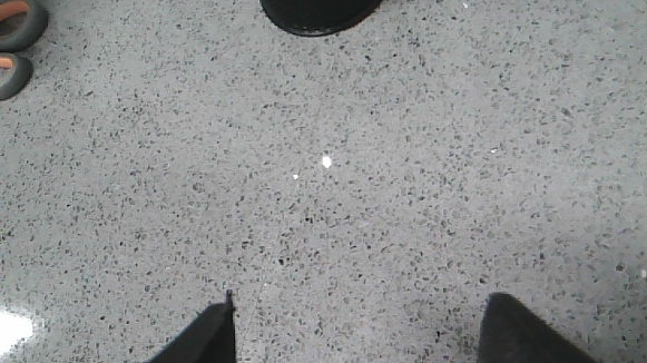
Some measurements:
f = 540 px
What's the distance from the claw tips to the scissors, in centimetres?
36 cm.

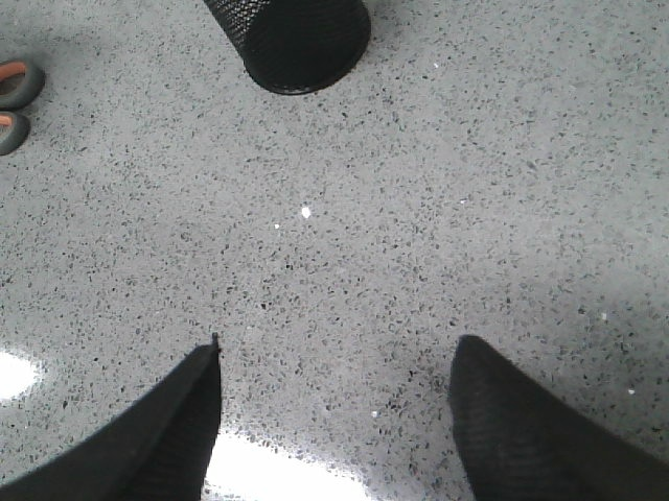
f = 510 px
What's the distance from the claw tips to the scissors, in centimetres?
36 cm.

